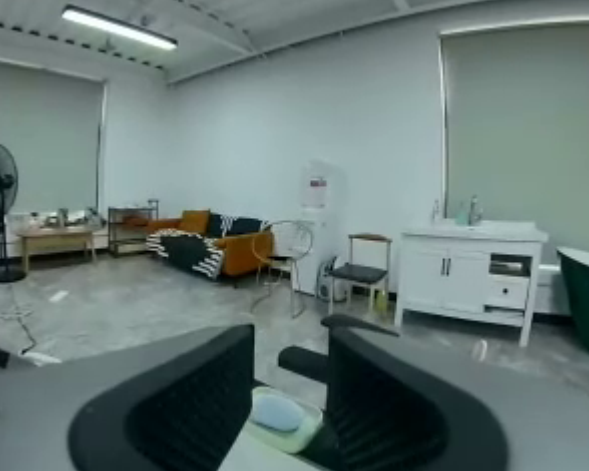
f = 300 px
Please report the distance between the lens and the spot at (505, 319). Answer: 1.82 m
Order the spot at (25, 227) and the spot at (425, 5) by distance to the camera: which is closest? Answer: the spot at (425, 5)
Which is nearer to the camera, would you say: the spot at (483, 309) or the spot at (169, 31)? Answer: the spot at (483, 309)
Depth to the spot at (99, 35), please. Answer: 2.67 m
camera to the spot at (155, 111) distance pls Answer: 3.99 m
